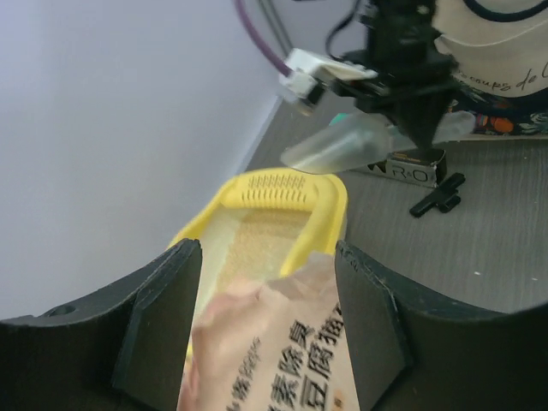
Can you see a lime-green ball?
no

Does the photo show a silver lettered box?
yes

